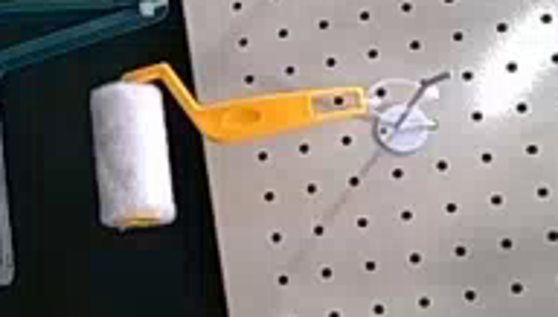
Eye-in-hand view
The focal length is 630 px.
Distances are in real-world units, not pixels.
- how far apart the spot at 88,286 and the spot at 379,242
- 20.5 centimeters
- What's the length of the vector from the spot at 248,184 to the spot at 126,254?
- 10.1 centimeters
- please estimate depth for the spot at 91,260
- 43.9 centimeters
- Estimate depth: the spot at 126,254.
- 44.0 centimeters
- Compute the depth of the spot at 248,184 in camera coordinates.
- 43.9 centimeters
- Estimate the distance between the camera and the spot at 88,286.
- 43.4 centimeters
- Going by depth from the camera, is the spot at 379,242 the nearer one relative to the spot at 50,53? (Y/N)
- N
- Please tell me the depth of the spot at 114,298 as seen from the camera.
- 43.1 centimeters
